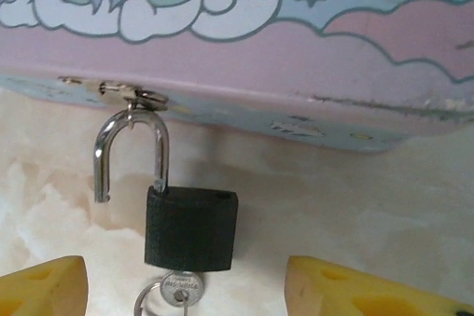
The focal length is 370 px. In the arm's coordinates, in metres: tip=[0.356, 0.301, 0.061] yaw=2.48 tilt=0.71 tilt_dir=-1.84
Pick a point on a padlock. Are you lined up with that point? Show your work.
Padlock: at (190, 228)
Going straight down, the gripper lands at: (205, 264)
Offset right in the image ≈ -0.003 m
Offset up in the image ≈ 0.010 m
Image right, in the arm's axes = (cos(yaw), sin(yaw)) = (cos(2.48), sin(2.48)) = (-0.789, 0.614)
Image up, in the arm's axes = (-sin(yaw), cos(yaw)) = (-0.614, -0.789)
Move = offset right × image right + offset up × image up = -0.003 × (-0.789, 0.614) + 0.010 × (-0.614, -0.789) = (-0.004, -0.010) m
New position = tip + move = (0.356, 0.301) + (-0.004, -0.010) = (0.352, 0.291) m
Length of the move = √((-0.004)² + (-0.010)²) = 0.011 m
Lined up (within 0.02 m)? 0.011 < 0.02, so yes
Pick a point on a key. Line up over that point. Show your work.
Key: at (182, 286)
Going straight down, the gripper lands at: (205, 264)
Offset right in the image ≈ -0.017 m
Offset up in the image ≈ -0.014 m
Image right, in the arm's axes = (cos(yaw), sin(yaw)) = (cos(2.48), sin(2.48)) = (-0.789, 0.614)
Image up, in the arm's axes = (-sin(yaw), cos(yaw)) = (-0.614, -0.789)
Move = offset right × image right + offset up × image up = -0.017 × (-0.789, 0.614) + (-0.014) × (-0.614, -0.789) = (0.022, 0.001) m
New position = tip + move = (0.356, 0.301) + (0.022, 0.001) = (0.378, 0.302) m
Length of the move = √(0.022² + 0.001²) = 0.022 m
Lined up before moving (within 0.02 m)? 0.022 ≥ 0.02, so no
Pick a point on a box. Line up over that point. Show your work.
Box: at (258, 48)
Going straight down, the gripper lands at: (205, 264)
Offset right in the image ≈ 0.023 m
Offset up in the image ≈ 0.048 m
Image right, in the arm's axes = (cos(yaw), sin(yaw)) = (cos(2.48), sin(2.48)) = (-0.789, 0.614)
Image up, in the arm's axes = (-sin(yaw), cos(yaw)) = (-0.614, -0.789)
Move = offset right × image right + offset up × image up = 0.023 × (-0.789, 0.614) + 0.048 × (-0.614, -0.789) = (-0.048, -0.024) m
New position = tip + move = (0.356, 0.301) + (-0.048, -0.024) = (0.308, 0.277) m
Length of the move = √((-0.048)² + (-0.024)²) = 0.054 m
Lined up before moving (within 0.02 m)? 0.054 ≥ 0.02, so no
